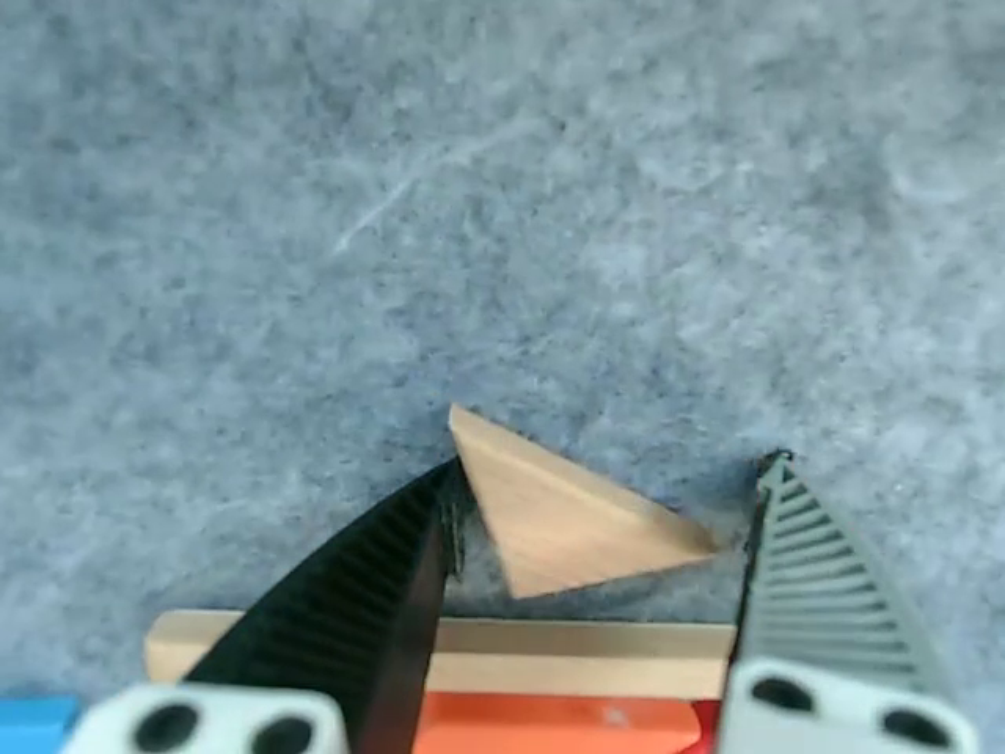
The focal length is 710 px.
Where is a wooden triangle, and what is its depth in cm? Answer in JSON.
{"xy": [567, 530], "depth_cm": 10.9}
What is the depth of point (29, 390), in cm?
11.2
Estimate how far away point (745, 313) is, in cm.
10.5
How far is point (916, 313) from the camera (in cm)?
10.5
